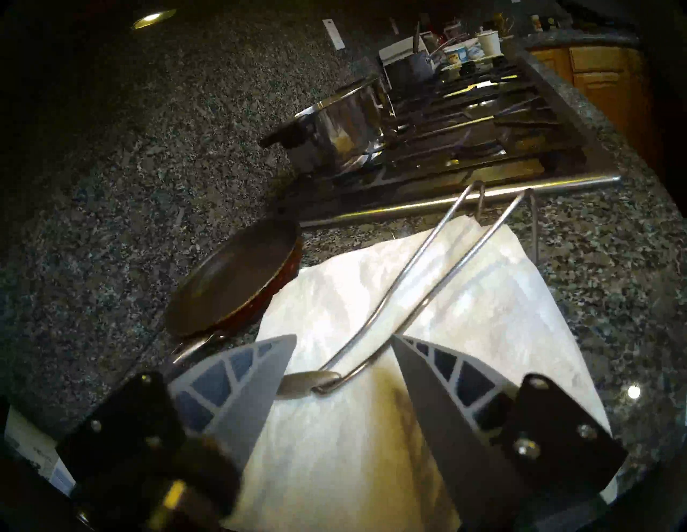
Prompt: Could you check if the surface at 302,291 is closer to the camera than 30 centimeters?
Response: Yes.

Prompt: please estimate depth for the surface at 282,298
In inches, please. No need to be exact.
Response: 8 inches.

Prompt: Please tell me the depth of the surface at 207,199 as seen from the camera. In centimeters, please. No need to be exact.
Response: 45 centimeters.

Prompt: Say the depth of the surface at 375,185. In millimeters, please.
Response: 335 millimeters.

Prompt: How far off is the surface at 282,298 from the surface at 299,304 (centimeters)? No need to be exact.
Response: 2 centimeters.

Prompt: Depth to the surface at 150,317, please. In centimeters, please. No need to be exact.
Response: 37 centimeters.

